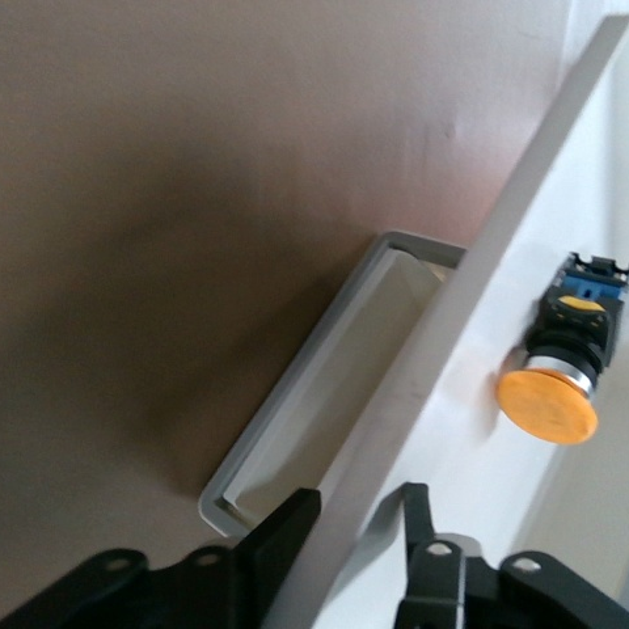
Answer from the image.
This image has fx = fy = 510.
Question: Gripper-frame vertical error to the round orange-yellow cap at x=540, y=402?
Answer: up by 0.9 in

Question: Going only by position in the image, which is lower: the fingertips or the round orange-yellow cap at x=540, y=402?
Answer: the fingertips

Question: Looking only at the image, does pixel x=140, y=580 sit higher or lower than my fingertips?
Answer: lower

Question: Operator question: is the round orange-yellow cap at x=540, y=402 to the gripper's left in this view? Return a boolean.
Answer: false

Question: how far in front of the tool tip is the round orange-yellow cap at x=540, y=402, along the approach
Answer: about 1.9 in

